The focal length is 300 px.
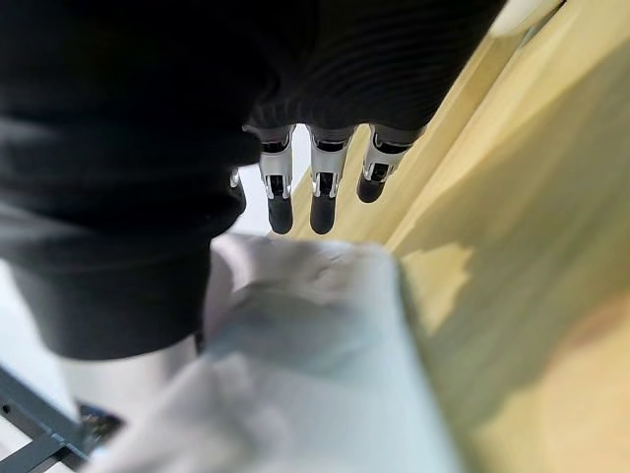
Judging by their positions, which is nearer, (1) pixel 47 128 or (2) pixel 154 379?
(1) pixel 47 128

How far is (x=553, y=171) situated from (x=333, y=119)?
2.98 inches

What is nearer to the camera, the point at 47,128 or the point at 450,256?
the point at 47,128

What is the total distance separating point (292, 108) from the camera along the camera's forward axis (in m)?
0.067

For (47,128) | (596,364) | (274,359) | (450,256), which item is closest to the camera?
(47,128)

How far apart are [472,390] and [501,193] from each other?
0.238 feet

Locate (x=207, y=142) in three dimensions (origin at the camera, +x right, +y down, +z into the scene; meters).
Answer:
(-0.016, -0.017, 0.047)

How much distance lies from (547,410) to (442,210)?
0.330 ft

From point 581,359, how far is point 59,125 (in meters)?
0.100

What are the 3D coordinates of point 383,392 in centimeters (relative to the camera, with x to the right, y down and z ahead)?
(2.2, 4.3, 8.7)

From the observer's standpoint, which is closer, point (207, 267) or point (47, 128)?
point (47, 128)

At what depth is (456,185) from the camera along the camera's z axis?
0.482ft

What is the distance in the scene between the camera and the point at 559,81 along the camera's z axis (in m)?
0.116

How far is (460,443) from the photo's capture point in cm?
7.4

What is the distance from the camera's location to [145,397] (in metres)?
0.067

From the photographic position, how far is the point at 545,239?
0.083 metres

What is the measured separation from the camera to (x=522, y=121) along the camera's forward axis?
4.94 inches

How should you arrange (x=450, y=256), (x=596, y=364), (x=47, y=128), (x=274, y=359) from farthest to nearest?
(x=450, y=256)
(x=274, y=359)
(x=596, y=364)
(x=47, y=128)

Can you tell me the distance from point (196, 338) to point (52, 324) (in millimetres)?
27

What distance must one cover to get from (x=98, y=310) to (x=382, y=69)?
0.224 feet

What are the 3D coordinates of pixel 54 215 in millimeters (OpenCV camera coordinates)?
(-37, -5, 43)

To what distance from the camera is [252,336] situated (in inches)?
3.89

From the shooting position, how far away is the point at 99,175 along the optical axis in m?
0.041
